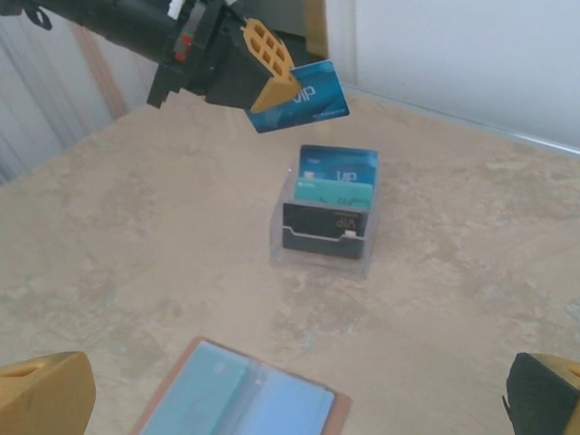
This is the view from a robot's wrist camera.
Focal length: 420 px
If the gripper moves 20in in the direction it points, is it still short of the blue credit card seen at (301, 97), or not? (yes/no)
No.
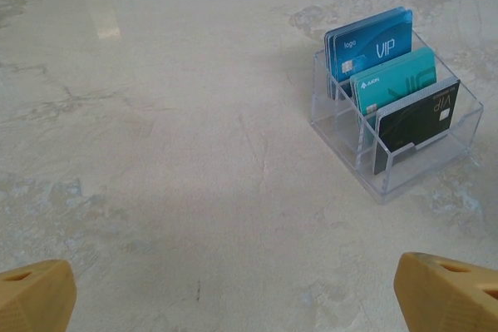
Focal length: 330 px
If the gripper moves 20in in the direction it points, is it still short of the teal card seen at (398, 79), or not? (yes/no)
No.
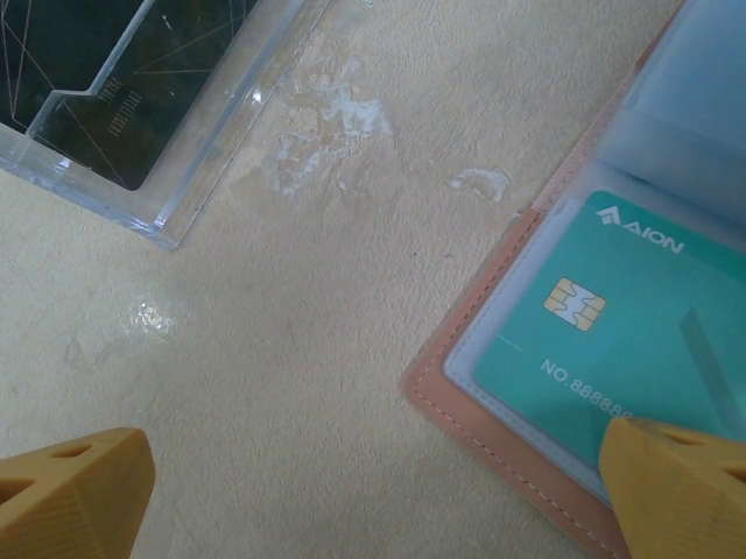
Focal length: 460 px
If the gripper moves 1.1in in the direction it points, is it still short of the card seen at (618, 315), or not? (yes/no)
No.
